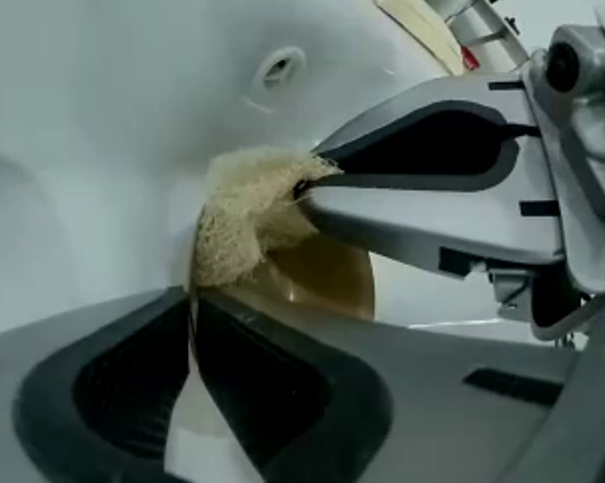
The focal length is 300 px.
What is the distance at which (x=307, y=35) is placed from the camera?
4.79 inches

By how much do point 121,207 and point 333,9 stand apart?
0.479 feet

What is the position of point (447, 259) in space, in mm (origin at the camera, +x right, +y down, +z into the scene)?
(54, 8, 119)

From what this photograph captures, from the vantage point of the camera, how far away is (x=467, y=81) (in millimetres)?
131

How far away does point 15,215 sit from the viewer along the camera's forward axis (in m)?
0.07

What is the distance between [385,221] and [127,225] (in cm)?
9.7

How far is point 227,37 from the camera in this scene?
0.306ft

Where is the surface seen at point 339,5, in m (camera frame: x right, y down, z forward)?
(0.030, -0.125, 0.139)

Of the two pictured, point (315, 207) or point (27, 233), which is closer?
point (27, 233)

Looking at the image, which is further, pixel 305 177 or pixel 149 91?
pixel 305 177

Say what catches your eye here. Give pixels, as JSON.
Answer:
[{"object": "bowl", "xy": [337, 275]}]

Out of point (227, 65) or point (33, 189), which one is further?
point (227, 65)

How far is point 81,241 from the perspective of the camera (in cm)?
9.3

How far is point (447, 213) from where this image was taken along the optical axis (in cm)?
11.1

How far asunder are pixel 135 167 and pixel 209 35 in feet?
0.20

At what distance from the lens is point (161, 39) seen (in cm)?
7.6

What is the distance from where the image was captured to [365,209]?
0.393ft

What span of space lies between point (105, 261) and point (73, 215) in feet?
0.07
